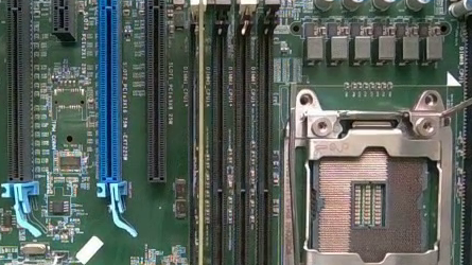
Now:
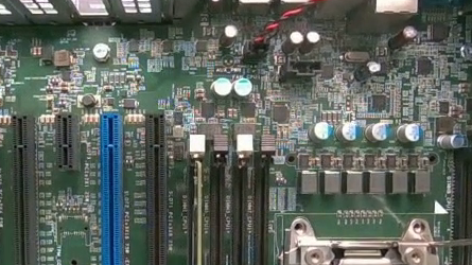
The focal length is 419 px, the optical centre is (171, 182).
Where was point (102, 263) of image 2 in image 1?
[98, 137]
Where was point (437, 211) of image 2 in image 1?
[450, 83]
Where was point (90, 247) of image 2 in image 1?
[86, 122]
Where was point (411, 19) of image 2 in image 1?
out of view
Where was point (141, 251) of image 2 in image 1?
[140, 126]
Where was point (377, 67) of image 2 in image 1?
out of view
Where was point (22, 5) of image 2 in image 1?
out of view
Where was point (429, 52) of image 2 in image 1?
out of view
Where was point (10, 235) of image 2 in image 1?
[2, 109]
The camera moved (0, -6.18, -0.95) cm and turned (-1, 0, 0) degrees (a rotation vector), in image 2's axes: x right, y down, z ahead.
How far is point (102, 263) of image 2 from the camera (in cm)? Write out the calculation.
Same point in image 1: (98, 137)
Lens distortion: small
Corrected for the turn = (98, 137) rotated by (1, 0, 0) degrees = (98, 130)
Disparity in y = 130 - 263 = -133 px
Pixels from centre = 130 - 182 = -52 px
Depth = (focal length * move down - pixels from centre * move ahead) / disparity = (419 * (-6.18) - (-52) * (-0.95)) / (-133) = (-2589.42 - 49.4) / (-133) = -2638.82 / (-133) = 19.8 cm
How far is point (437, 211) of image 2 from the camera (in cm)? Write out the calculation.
Same point in image 1: (450, 83)
Lens distortion: small
Corrected for the turn = (450, 83) rotated by (1, 0, 0) degrees = (451, 75)
Disparity in y = 75 - 211 = -136 px
Pixels from centre = 75 - 182 = -107 px
Depth = (focal length * move down - pixels from centre * move ahead) / disparity = (419 * (-6.18) - (-107) * (-0.95)) / (-136) = (-2589.42 - 101.65) / (-136) = -2691.07 / (-136) = 19.8 cm
